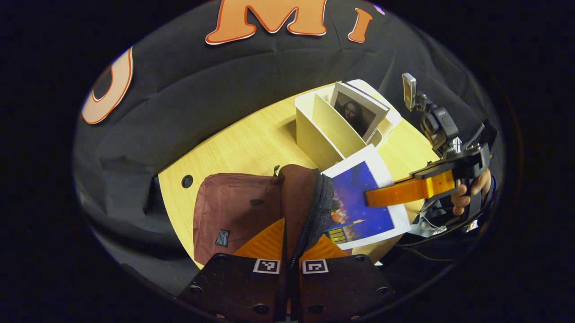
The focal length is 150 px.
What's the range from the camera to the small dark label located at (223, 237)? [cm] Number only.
28.9
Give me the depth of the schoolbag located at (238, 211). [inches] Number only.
13.0
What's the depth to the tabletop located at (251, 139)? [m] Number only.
0.497
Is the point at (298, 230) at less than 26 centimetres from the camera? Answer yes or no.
yes
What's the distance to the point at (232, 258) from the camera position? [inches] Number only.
2.5
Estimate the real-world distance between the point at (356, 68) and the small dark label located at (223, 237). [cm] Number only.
95.6
